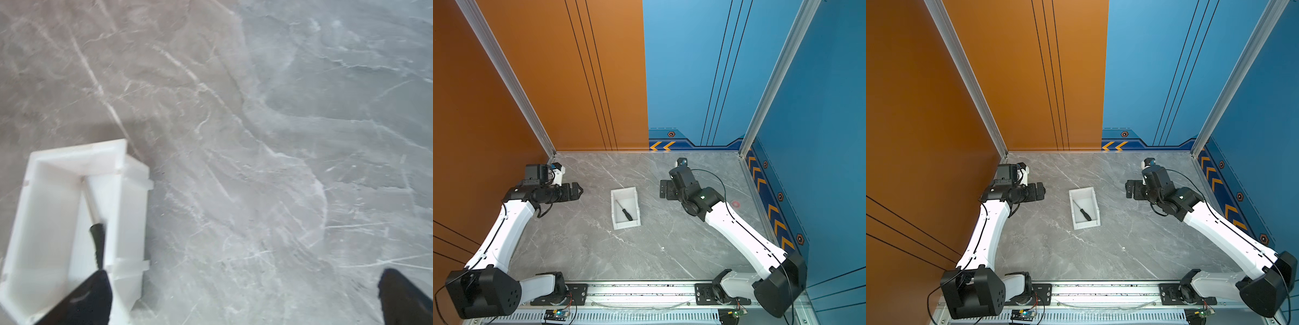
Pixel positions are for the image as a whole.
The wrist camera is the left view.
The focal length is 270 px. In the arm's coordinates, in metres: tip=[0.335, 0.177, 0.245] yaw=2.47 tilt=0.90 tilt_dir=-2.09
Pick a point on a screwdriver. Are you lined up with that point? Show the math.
Screwdriver: at (95, 228)
Where the gripper would land, going straight down: (282, 266)
Error right in the image: about -0.229 m
Error up in the image: about 0.040 m
Image right, in the arm's axes = (cos(yaw), sin(yaw)) = (cos(2.47), sin(2.47)) = (-0.783, 0.622)
Image up, in the arm's axes = (-sin(yaw), cos(yaw)) = (-0.622, -0.783)
Move = error right * image right + error up * image up = -0.229 * (-0.783, 0.622) + 0.040 * (-0.622, -0.783) = (0.154, -0.174) m
New position = tip + move = (0.335, 0.177) + (0.154, -0.174) = (0.489, 0.003) m
Length of the move = sqrt(0.154^2 + (-0.174)^2) = 0.232 m
Lined up (within 0.02 m)? 0.232 >= 0.02, so no
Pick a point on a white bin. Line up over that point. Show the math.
White bin: at (76, 149)
Where the gripper would land, going straight down: (282, 266)
Error right in the image: about -0.222 m
Error up in the image: about 0.115 m
Image right, in the arm's axes = (cos(yaw), sin(yaw)) = (cos(2.47), sin(2.47)) = (-0.783, 0.622)
Image up, in the arm's axes = (-sin(yaw), cos(yaw)) = (-0.622, -0.783)
Move = error right * image right + error up * image up = -0.222 * (-0.783, 0.622) + 0.115 * (-0.622, -0.783) = (0.102, -0.228) m
New position = tip + move = (0.335, 0.177) + (0.102, -0.228) = (0.437, -0.051) m
Length of the move = sqrt(0.102^2 + (-0.228)^2) = 0.250 m
Lined up before the move (within 0.02 m)? 0.250 >= 0.02, so no
